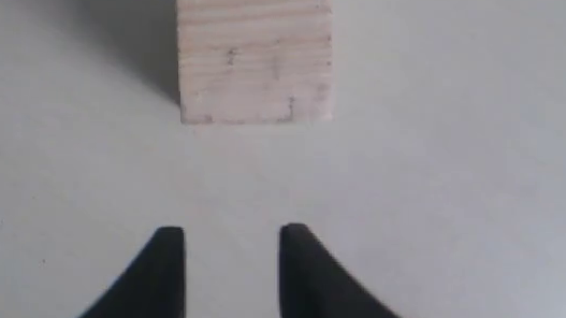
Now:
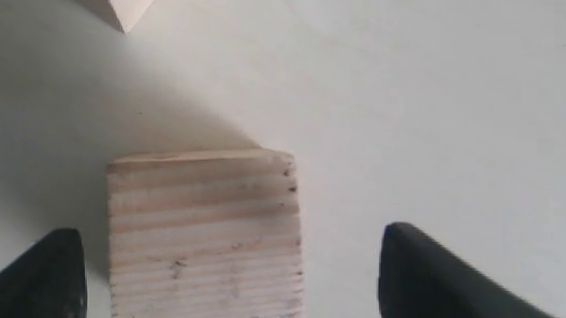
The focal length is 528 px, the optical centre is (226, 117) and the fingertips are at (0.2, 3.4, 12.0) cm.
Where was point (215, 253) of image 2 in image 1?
[261, 45]
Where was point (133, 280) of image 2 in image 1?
[197, 64]
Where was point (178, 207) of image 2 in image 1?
[232, 6]
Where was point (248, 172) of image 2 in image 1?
out of view
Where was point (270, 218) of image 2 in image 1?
[307, 18]
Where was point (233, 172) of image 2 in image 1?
out of view
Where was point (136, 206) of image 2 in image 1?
[199, 4]
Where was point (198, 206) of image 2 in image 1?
[248, 6]
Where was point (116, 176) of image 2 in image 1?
out of view
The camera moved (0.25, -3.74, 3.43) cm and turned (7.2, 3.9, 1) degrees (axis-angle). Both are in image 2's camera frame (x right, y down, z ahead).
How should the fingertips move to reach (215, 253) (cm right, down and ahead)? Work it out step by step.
Match in image 1: (261, 45)
Lens distortion: small
With the camera's turn undone = (261, 45) rotated by (-7.2, -3.9, -1) degrees = (224, 112)
Disparity in y = 112 - 253 = -141 px
Pixels from centre = 112 - 117 = -5 px
Depth = (focal length × move down - pixels from centre × move ahead) / disparity = (528 × (-3.74) - (-5) × 3.43) / (-141) = (-1974.72 - (-17.15)) / (-141) = -1957.57 / (-141) = 13.9 cm
Right of the camera = (x - centre x) × depth / focal length = (215 - 226) × 13.9 / 528 = -0.3 cm
Down from the camera = (y - centre y) × depth / focal length = (253 - 117) × 13.9 / 528 = 3.6 cm
Offset = (right, down, depth) - fingertips = (-0.3, 3.6, 13.9) - (0.2, 3.4, 12.0) = (-0.5, 0.2, 1.9) cm
Is that point where the fingertips would close? no
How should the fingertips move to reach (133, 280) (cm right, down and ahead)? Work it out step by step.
Match in image 1: (197, 64)
Lens distortion: small
With the camera's turn undone = (197, 64) rotated by (-7.2, -3.9, -1) degrees = (161, 131)
Disparity in y = 131 - 280 = -149 px
Pixels from centre = 131 - 117 = 14 px
Depth = (focal length × move down - pixels from centre × move ahead) / disparity = (528 × (-3.74) - 14 × 3.43) / (-149) = (-1974.72 - 48.02) / (-149) = -2022.74 / (-149) = 13.6 cm
Right of the camera = (x - centre x) × depth / focal length = (133 - 226) × 13.6 / 528 = -2.4 cm
Down from the camera = (y - centre y) × depth / focal length = (280 - 117) × 13.6 / 528 = 4.2 cm
Offset = (right, down, depth) - fingertips = (-2.4, 4.2, 13.6) - (0.2, 3.4, 12.0) = (-2.6, 0.8, 1.6) cm
Is that point where the fingertips would close? maybe
